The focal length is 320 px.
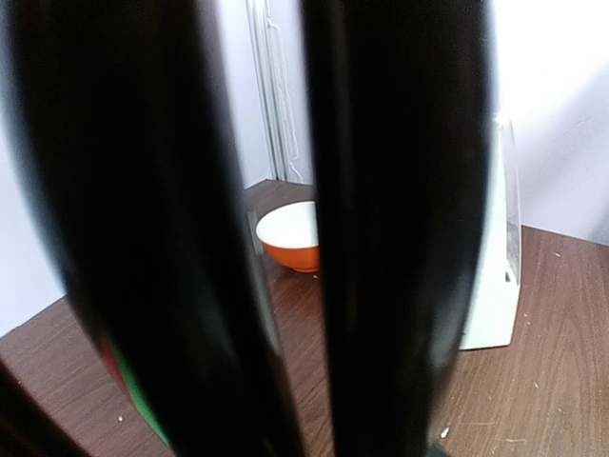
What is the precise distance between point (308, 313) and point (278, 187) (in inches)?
15.24

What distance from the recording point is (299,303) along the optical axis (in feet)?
1.126

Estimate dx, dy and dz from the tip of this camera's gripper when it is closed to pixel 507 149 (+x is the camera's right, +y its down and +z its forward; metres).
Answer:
(0.132, -0.113, 0.093)

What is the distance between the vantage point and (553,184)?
0.385 meters

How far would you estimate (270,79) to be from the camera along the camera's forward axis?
0.634 meters

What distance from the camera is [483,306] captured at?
0.232 m

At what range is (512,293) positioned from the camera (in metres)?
0.226

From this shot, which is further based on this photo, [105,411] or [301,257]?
[301,257]

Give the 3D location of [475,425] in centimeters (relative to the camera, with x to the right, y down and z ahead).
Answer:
(12.2, 14.1, 19.1)

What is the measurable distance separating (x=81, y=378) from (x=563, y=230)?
0.677m

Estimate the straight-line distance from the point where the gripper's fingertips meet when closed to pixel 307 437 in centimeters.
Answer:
14.9

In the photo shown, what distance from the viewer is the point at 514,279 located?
222 mm

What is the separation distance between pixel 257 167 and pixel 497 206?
0.573 meters

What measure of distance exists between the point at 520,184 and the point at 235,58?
577 mm

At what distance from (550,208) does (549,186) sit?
0.036 meters

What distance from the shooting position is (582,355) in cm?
21.4

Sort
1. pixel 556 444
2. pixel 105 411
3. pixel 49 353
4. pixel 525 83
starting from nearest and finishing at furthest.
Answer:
pixel 556 444, pixel 105 411, pixel 49 353, pixel 525 83

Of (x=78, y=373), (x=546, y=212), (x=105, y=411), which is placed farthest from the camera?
(x=546, y=212)

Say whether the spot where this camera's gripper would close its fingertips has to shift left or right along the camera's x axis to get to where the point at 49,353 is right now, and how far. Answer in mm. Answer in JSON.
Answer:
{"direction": "left", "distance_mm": 329}

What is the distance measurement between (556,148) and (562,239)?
5.34 inches

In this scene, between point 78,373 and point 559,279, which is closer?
point 78,373

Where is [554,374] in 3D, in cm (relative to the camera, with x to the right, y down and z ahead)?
(21.0, 11.9, 20.8)

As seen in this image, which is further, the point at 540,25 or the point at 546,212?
the point at 546,212

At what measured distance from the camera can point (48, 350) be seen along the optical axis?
0.949 ft

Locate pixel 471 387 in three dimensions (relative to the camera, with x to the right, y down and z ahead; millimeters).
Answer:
(129, 123, 221)

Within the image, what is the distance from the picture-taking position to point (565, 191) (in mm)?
377

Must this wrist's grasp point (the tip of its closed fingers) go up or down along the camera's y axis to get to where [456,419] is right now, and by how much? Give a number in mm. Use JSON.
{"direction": "down", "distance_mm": 85}
